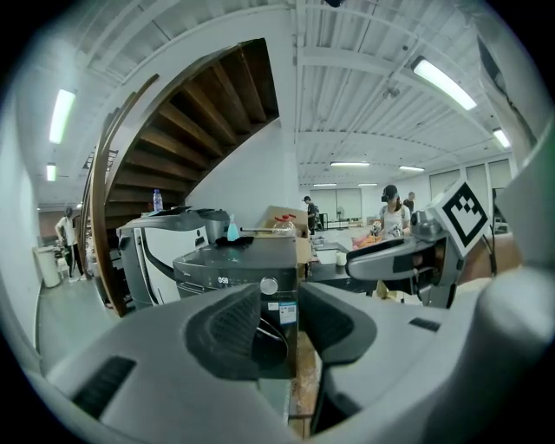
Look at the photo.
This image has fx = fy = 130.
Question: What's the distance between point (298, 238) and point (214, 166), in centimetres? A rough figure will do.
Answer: Approximately 166 centimetres.

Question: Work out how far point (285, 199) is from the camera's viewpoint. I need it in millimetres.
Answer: Around 1913 millimetres.

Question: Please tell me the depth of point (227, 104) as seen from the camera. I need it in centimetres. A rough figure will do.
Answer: Roughly 107 centimetres.

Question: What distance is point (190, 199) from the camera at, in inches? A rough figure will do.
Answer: It's about 75 inches away.

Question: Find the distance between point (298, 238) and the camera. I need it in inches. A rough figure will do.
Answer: The depth is 44 inches.

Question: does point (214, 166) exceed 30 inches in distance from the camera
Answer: yes

